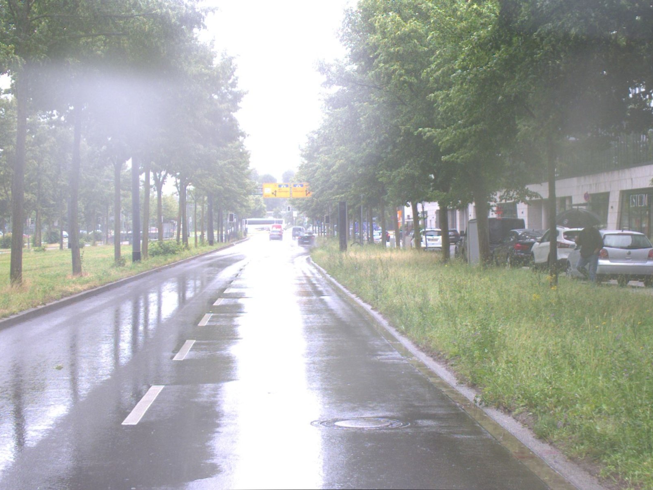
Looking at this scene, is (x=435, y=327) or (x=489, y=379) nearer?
(x=489, y=379)

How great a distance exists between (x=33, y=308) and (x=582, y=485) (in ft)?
55.7

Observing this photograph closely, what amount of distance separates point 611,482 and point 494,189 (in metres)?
32.8

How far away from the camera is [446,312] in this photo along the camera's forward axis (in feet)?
71.7

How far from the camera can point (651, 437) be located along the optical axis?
8.48 meters

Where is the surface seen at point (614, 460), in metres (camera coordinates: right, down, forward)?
(1.80, 1.34, 8.74)

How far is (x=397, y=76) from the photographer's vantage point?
39.0 metres

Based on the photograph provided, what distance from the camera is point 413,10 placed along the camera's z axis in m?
39.1

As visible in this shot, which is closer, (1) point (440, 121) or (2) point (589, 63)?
(2) point (589, 63)

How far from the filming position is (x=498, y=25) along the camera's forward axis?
86.2ft

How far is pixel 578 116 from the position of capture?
77.4 ft

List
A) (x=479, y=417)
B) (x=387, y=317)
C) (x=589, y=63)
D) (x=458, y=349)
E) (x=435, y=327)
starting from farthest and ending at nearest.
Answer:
(x=387, y=317) > (x=589, y=63) > (x=435, y=327) > (x=458, y=349) > (x=479, y=417)

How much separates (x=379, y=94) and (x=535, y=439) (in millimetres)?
30095

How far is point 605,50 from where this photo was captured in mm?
24690

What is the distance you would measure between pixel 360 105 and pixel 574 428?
1272 inches

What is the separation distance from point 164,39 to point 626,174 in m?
53.0

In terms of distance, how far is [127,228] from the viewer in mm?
50704

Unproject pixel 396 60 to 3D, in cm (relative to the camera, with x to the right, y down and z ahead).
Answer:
(195, -516, 3929)

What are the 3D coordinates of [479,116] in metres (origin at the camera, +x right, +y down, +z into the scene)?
(3.56, -2.97, 32.49)

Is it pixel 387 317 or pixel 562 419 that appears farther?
pixel 387 317

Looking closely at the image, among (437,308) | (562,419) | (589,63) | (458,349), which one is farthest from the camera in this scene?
(589,63)

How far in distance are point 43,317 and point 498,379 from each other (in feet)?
41.0

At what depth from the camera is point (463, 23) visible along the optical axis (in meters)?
29.9
